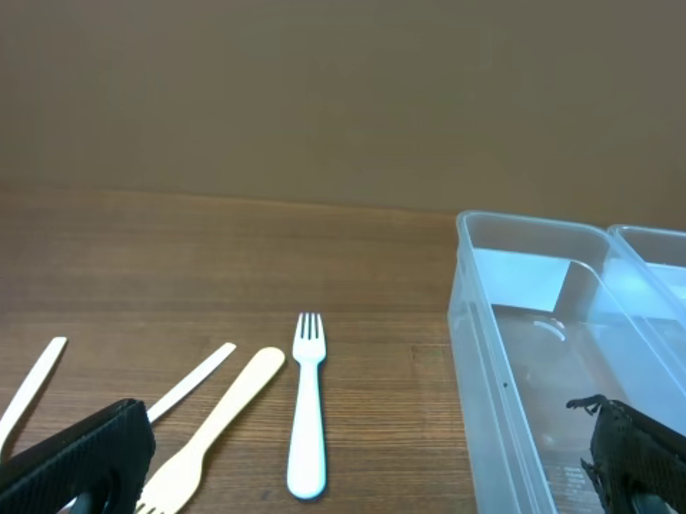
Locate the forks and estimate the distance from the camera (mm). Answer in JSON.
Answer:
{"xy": [303, 416], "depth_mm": 309}

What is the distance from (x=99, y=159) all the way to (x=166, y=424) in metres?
0.413

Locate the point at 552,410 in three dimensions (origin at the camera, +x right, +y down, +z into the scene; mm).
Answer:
(154, 113, 330)

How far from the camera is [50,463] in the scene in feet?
0.232

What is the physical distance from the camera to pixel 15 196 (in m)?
0.562

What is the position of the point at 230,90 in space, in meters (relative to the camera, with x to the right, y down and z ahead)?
(-0.129, -0.193, 0.547)

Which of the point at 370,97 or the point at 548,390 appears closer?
the point at 548,390

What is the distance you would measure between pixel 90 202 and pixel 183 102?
162 millimetres

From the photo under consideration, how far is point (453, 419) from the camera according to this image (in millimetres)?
319

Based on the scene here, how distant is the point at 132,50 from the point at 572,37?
49.5 cm

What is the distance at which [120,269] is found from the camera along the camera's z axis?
450 mm

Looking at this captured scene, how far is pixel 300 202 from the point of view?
0.618 metres

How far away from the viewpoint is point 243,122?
56.6 centimetres

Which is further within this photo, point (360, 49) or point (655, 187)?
point (655, 187)

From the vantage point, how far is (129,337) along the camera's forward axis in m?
0.368

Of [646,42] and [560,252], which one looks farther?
[646,42]

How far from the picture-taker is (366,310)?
423 millimetres

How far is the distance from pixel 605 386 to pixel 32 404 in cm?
41.1
